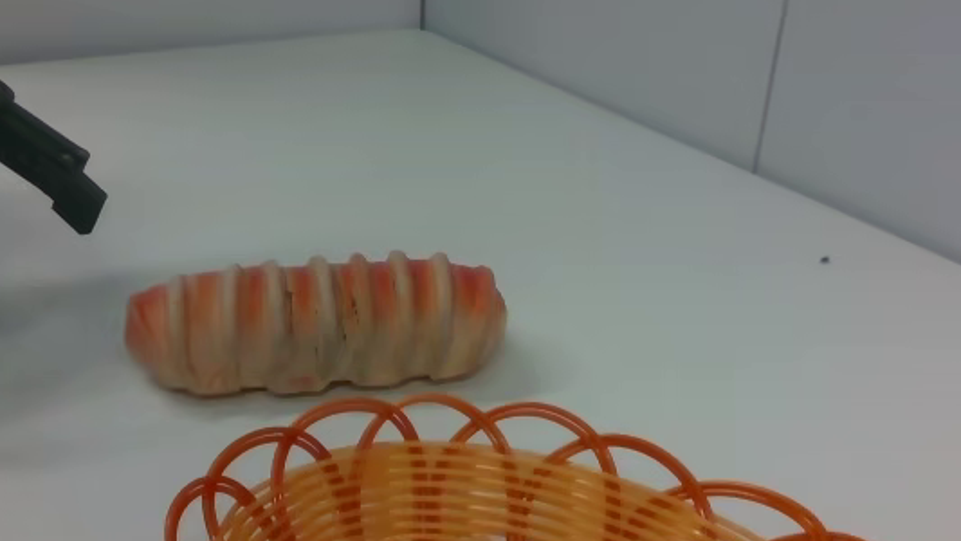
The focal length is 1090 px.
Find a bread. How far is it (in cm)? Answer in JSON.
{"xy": [320, 321], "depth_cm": 40.6}
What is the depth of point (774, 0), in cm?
62.4
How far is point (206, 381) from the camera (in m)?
0.406
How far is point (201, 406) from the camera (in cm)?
41.2
